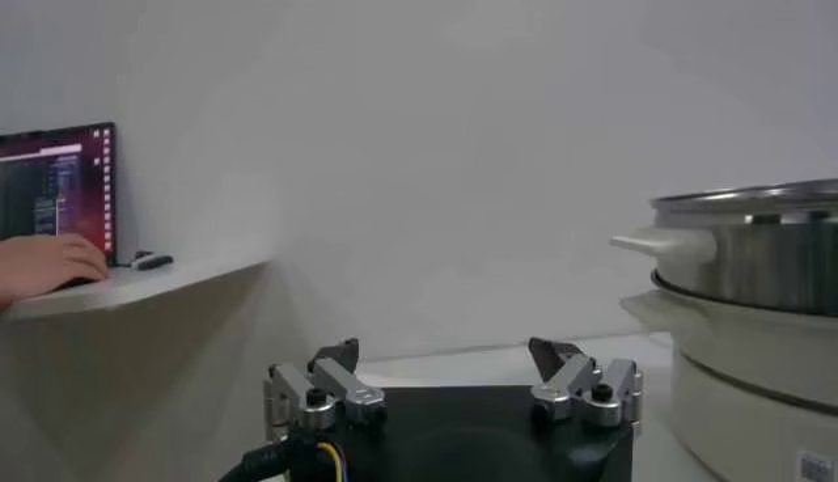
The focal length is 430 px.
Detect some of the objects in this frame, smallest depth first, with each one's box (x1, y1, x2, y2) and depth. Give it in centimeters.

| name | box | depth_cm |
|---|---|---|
| white electric steamer pot | [611, 179, 838, 482] | 28.2 |
| small black device | [130, 253, 174, 271] | 64.3 |
| laptop screen | [0, 123, 117, 266] | 75.0 |

